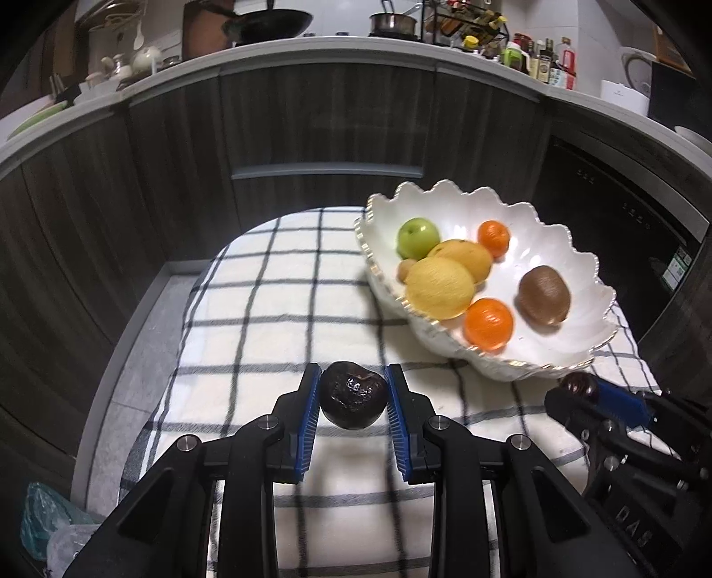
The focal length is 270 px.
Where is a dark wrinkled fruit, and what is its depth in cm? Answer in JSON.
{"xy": [353, 399], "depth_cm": 10.3}
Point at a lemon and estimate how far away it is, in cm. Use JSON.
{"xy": [437, 288], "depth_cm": 21.3}
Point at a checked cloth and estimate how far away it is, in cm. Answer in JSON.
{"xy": [276, 284], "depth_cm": 28.2}
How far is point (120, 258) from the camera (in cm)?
66.0
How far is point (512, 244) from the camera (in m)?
0.33
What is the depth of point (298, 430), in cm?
7.7
